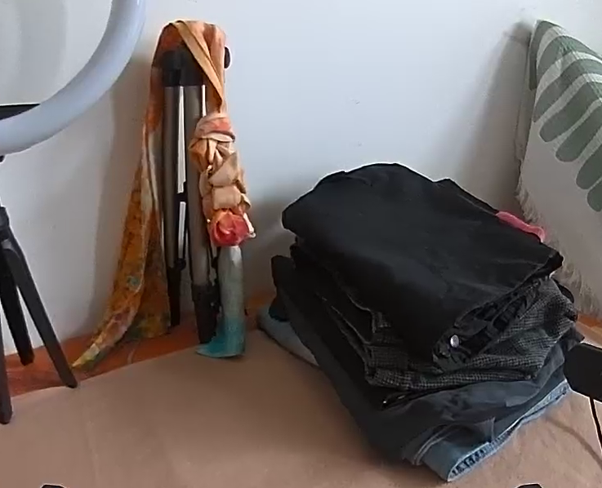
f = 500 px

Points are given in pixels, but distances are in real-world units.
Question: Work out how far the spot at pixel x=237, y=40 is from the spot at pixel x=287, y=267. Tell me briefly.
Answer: The distance is about 25.3 centimetres.

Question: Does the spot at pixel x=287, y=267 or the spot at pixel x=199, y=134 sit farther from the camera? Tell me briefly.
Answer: The spot at pixel x=287, y=267 is more distant.

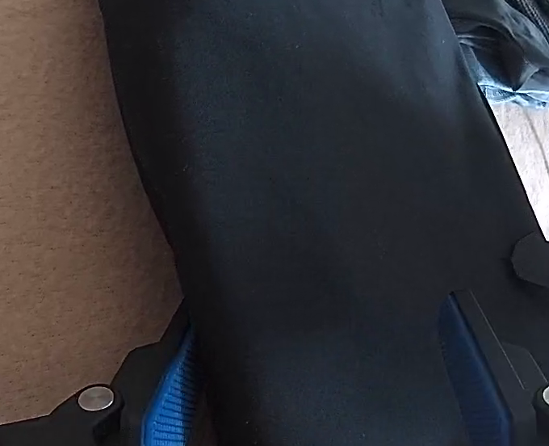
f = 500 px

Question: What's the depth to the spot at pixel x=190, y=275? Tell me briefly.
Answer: Looks like 10.4 centimetres.

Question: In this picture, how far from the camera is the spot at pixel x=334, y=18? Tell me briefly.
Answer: I'd say 13.7 centimetres.

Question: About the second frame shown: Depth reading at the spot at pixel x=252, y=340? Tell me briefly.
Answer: Maybe 10.1 centimetres.

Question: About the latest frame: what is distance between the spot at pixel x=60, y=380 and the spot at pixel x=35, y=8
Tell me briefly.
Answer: Looks like 9.8 centimetres.

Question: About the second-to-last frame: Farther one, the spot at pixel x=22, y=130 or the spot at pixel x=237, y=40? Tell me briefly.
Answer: The spot at pixel x=237, y=40, by depth.

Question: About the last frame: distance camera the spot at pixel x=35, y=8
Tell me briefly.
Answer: It's about 12.0 centimetres away.

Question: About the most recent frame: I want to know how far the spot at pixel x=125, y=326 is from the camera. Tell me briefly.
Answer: Depth: 11.4 centimetres.

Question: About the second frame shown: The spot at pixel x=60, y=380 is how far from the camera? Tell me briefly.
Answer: Roughly 10.0 centimetres from the viewpoint.

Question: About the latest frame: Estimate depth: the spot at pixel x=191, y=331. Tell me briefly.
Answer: The depth is 10.4 centimetres.

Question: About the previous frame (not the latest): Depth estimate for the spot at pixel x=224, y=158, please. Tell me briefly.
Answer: Maybe 43.5 centimetres.

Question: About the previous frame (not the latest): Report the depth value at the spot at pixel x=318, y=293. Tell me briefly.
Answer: Close to 45.5 centimetres.

